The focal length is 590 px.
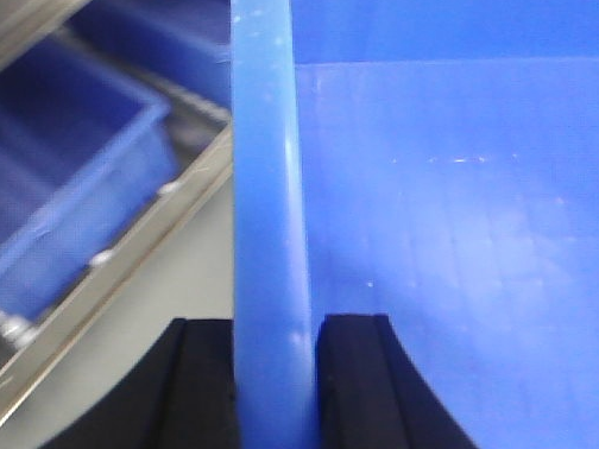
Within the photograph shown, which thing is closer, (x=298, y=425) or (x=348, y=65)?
(x=298, y=425)

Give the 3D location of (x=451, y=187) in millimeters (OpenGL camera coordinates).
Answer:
(79, 20, -311)

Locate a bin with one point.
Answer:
[21,198]

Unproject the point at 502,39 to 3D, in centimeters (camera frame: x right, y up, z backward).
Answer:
(11.1, 10.2, -32.5)

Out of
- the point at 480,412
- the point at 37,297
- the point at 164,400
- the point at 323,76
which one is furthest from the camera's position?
the point at 37,297

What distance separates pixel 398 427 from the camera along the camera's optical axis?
8.1 centimetres

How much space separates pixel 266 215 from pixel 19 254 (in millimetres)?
730

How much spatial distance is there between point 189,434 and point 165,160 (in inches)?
36.08

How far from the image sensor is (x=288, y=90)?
0.373 feet

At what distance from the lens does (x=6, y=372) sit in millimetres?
834

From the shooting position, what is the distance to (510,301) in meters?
0.296

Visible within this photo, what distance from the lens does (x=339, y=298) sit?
280 millimetres

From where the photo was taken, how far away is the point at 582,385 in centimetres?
28.0

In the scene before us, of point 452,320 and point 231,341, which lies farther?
point 452,320

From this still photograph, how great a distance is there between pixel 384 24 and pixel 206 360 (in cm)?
25.5

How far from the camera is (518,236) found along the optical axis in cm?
30.5

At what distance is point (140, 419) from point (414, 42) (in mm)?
285

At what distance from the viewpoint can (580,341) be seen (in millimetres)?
288
